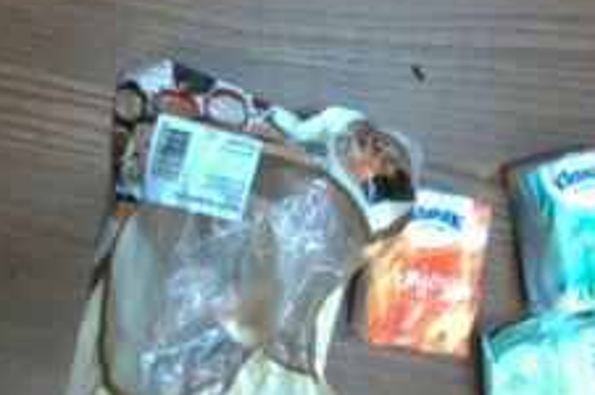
Q1. The white printed label seen at x=204, y=159 wider than 3 cm?
A1. yep

Q2. Would moving the white printed label seen at x=204, y=159 left or right bring it to the horizontal centre of the image?
A2. right

